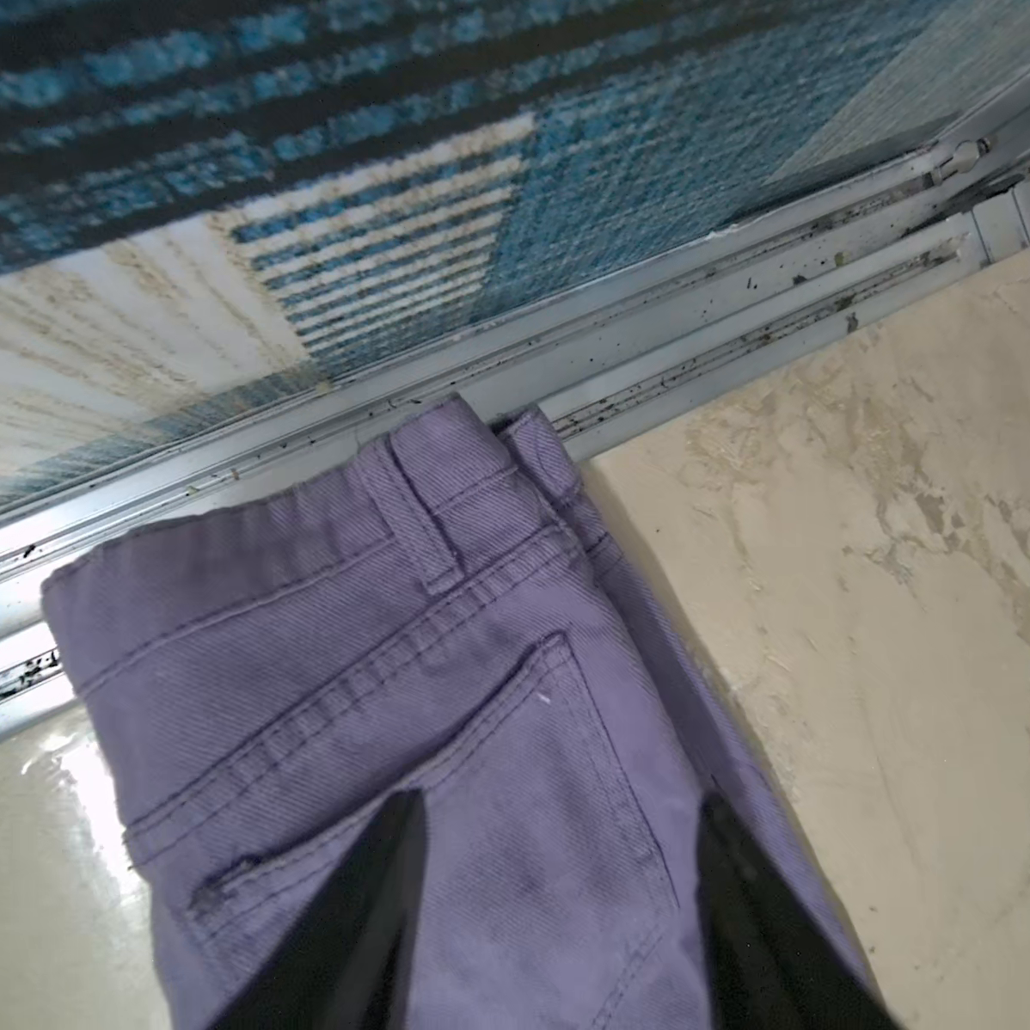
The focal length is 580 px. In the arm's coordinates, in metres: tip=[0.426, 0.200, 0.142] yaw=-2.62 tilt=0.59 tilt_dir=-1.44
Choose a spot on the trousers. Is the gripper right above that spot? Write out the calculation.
Trousers: at (389, 643)
Where the gripper would land: (482, 692)
Offset right in the picture ≈ -0.029 m
Offset up in the picture ≈ 0.016 m
Picture right, in the arm's axes = (cos(yaw), sin(yaw)) = (cos(-2.62), sin(-2.62)) = (-0.867, -0.498)
Picture up, in the arm's axes = (-sin(yaw), cos(yaw)) = (0.498, -0.867)
Move = offset right × picture right + offset up × picture up = -0.029 × (-0.867, -0.498) + 0.016 × (0.498, -0.867) = (0.033, 0.001) m
Goal = tip + move = (0.426, 0.200) + (0.033, 0.001) = (0.459, 0.201) m
Distance to move = √(0.033² + 0.001²) = 0.033 m
Lined up (within 0.02 m)? 0.033 ≥ 0.02, so no
